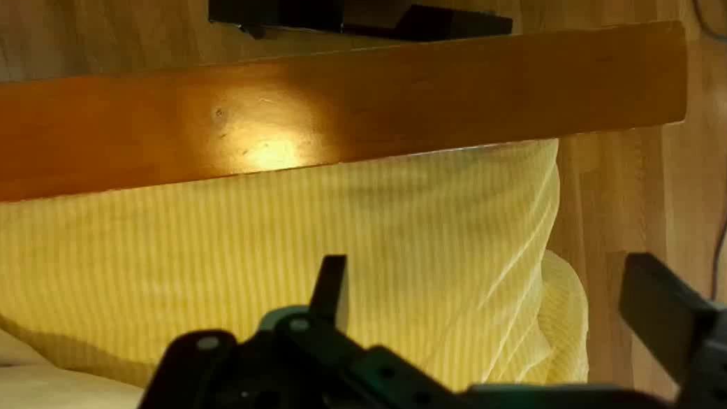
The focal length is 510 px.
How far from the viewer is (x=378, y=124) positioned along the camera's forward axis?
29.7cm

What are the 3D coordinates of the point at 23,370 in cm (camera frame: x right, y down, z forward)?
(-22.9, 11.3, 35.9)

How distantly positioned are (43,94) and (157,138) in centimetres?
6.3

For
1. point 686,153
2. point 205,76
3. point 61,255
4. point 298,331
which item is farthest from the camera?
point 686,153

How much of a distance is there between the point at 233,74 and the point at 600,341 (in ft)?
4.617

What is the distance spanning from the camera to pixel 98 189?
0.982 ft

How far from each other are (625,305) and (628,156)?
1319mm

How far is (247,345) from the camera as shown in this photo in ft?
0.388

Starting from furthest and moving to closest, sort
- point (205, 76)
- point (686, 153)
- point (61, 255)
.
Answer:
point (686, 153)
point (61, 255)
point (205, 76)

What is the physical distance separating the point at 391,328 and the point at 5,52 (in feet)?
3.257

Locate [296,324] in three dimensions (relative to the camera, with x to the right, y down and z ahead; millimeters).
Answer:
(-15, 27, 116)

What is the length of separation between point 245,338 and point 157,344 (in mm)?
68

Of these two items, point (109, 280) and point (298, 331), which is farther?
point (109, 280)

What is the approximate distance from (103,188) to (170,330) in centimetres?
16.0

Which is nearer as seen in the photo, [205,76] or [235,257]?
[205,76]

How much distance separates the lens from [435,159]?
415 millimetres

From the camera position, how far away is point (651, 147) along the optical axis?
1310mm

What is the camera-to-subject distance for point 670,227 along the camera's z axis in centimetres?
135.0

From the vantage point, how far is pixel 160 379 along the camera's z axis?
0.100 metres

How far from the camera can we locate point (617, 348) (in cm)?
140.7

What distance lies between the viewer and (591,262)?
53.54 inches

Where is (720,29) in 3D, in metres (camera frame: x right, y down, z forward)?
(0.903, -0.444, 1.255)
